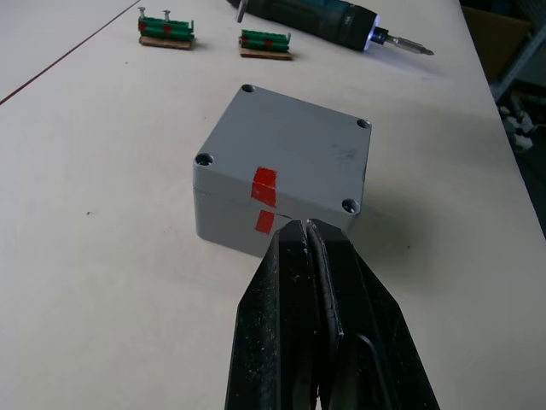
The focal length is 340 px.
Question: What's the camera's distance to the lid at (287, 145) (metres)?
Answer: 0.165

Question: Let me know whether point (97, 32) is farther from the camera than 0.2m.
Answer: Yes.

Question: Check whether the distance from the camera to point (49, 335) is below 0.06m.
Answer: No.

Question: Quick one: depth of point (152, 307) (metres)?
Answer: 0.159

